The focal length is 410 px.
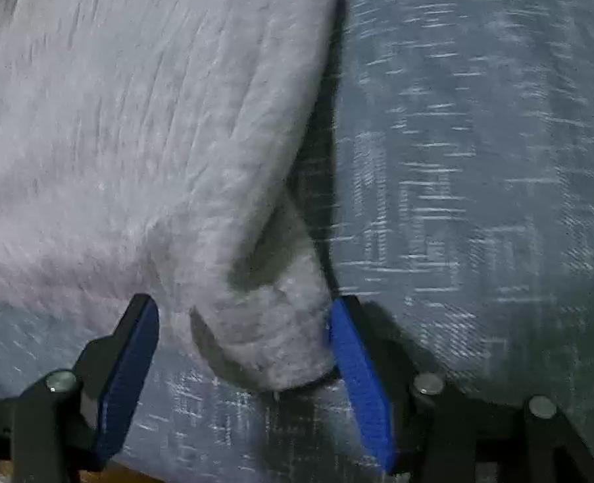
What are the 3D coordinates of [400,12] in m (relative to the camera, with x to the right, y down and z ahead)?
(0.052, -0.104, 0.162)

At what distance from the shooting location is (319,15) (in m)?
0.17

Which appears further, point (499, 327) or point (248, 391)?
point (248, 391)

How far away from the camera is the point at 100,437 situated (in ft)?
0.22

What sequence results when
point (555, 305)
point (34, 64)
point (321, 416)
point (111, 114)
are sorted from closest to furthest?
1. point (555, 305)
2. point (321, 416)
3. point (111, 114)
4. point (34, 64)

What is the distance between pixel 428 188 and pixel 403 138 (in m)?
0.02

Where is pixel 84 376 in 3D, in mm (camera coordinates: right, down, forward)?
(-47, 32, 79)

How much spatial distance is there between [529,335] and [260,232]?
0.332 feet

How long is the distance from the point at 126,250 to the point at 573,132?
19.5 centimetres

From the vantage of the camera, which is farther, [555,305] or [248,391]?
[248,391]

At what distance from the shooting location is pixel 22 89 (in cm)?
26.8

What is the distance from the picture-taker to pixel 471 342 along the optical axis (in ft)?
0.41

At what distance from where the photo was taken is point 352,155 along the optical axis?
0.16 meters

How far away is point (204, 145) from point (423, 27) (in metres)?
0.12

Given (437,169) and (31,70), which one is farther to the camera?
(31,70)

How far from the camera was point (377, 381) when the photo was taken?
0.288ft

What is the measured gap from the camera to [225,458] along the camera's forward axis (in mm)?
150

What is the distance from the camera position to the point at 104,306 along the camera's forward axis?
0.600 ft

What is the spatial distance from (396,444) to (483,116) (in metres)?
0.12

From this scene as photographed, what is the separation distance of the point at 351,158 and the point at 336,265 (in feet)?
0.14

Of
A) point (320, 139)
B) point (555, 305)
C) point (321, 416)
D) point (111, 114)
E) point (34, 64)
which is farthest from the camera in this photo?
point (34, 64)

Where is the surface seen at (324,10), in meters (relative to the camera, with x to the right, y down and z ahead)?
(0.016, -0.111, 0.174)

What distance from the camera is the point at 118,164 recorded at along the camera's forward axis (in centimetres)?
19.9
